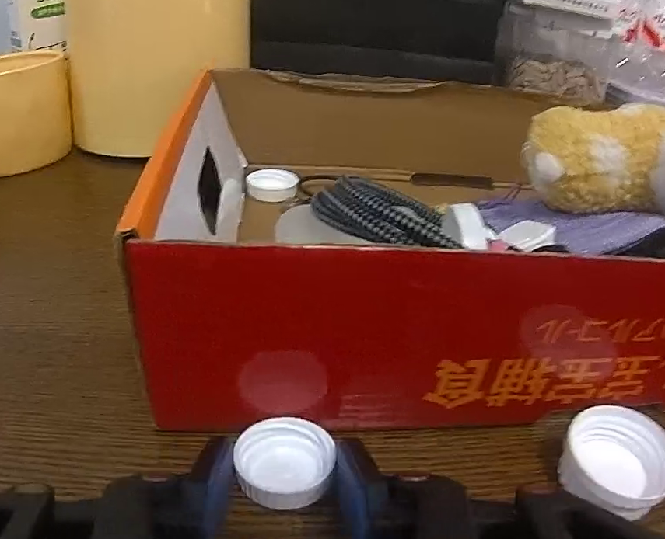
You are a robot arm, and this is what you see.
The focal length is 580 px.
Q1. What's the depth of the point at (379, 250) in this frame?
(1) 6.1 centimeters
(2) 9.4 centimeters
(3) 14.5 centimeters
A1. 3

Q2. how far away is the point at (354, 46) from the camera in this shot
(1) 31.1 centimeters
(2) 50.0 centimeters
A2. 2

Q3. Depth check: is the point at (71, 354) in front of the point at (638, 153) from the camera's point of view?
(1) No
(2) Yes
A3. 2

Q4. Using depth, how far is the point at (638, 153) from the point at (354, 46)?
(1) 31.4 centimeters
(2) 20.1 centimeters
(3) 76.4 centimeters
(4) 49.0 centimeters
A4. 1

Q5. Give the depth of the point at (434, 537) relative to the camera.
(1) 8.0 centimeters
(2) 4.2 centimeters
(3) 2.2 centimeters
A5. 1

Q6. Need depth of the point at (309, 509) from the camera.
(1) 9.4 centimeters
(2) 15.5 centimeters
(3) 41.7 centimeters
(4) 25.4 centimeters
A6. 2

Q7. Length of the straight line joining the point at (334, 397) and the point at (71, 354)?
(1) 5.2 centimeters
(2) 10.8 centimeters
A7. 2

